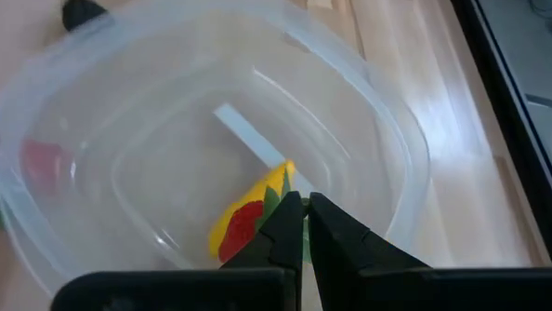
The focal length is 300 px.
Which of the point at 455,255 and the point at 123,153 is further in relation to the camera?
the point at 455,255

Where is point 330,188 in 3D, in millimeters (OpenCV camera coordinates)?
(34, 20, 188)

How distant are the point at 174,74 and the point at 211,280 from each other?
169 millimetres

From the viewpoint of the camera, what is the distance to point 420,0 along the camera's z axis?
0.316 metres

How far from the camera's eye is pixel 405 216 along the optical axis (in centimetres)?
20.0

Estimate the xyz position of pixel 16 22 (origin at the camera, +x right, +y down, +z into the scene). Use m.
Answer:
(-0.147, -0.075, 0.174)

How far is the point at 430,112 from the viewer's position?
0.249 metres

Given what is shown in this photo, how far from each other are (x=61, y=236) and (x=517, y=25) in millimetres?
2735

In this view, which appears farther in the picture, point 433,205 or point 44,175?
point 433,205

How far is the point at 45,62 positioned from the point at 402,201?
0.231m

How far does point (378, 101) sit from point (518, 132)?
0.134 m

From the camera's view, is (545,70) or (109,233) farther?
(545,70)

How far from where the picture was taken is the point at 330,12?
262 millimetres

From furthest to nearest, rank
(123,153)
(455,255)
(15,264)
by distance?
(455,255) → (123,153) → (15,264)

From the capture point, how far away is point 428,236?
0.199 m

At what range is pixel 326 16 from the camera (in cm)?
25.9

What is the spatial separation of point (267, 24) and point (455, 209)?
0.643ft

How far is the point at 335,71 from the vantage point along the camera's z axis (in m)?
0.231

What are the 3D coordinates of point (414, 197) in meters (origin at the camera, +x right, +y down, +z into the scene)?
(0.097, 0.029, 0.209)

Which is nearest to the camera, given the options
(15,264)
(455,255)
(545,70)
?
(15,264)

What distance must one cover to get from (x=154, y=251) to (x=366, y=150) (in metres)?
0.144

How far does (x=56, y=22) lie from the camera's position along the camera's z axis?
181 mm

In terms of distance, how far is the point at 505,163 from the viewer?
0.252m
